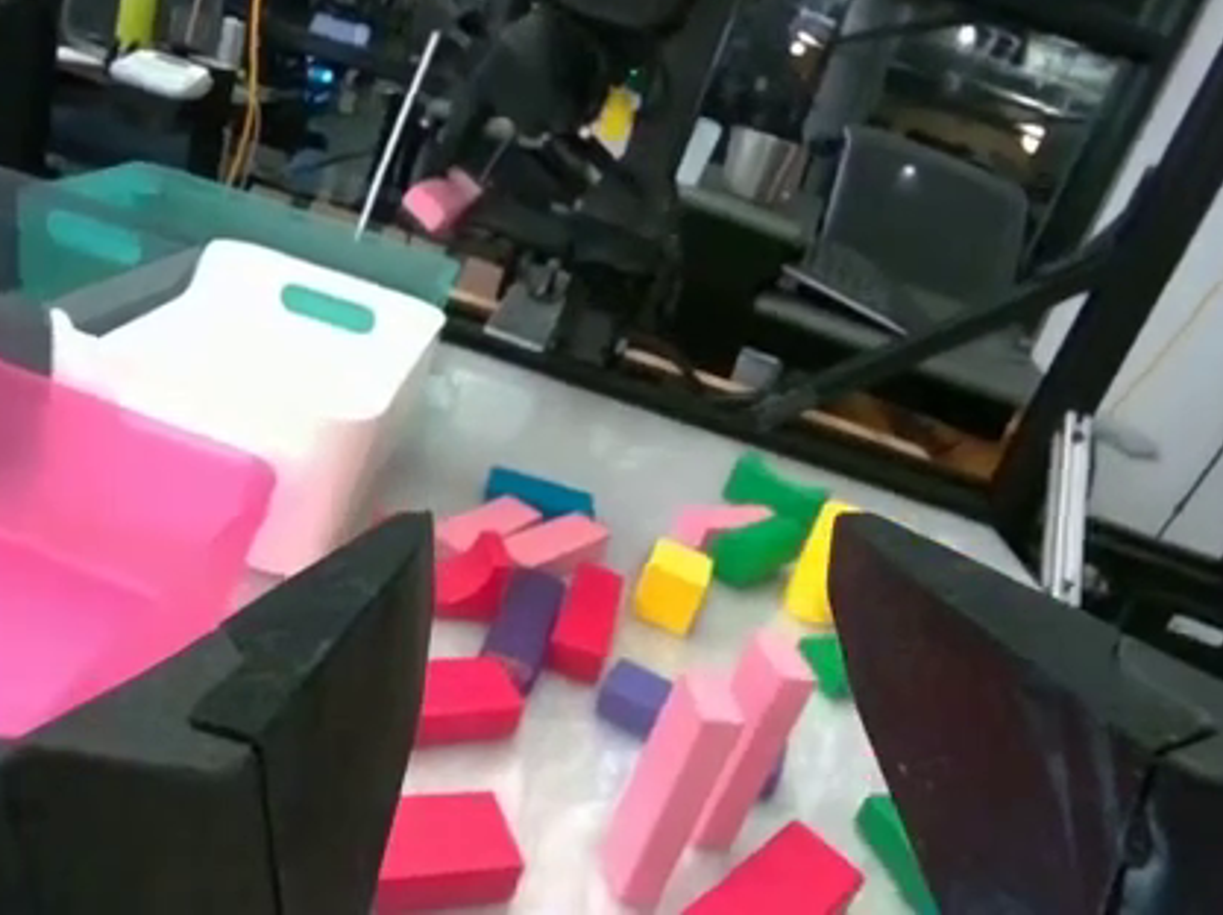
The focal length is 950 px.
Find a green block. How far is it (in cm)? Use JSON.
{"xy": [875, 828], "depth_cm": 36.0}
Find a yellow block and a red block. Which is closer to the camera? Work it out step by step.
Yellow block: at (678, 573), depth ≈ 45.4 cm
Red block: at (450, 860), depth ≈ 27.3 cm
Comparison: 27.3 < 45.4
Closer to the camera: red block
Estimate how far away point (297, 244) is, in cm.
74.4
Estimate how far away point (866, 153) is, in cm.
155.3
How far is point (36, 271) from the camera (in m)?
0.557
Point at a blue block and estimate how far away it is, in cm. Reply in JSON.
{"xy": [549, 494], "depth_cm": 52.6}
